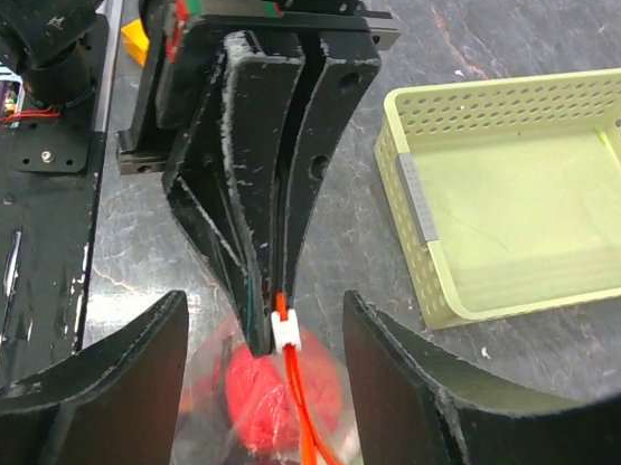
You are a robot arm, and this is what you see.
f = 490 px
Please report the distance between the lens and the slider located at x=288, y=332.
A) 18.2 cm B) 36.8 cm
A
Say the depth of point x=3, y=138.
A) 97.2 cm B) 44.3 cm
B
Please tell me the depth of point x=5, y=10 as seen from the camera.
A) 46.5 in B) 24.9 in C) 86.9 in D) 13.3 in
D
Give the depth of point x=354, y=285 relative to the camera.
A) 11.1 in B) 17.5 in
B
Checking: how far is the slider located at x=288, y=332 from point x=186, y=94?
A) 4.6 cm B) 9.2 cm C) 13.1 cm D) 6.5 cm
B
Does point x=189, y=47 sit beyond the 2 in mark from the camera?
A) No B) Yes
B
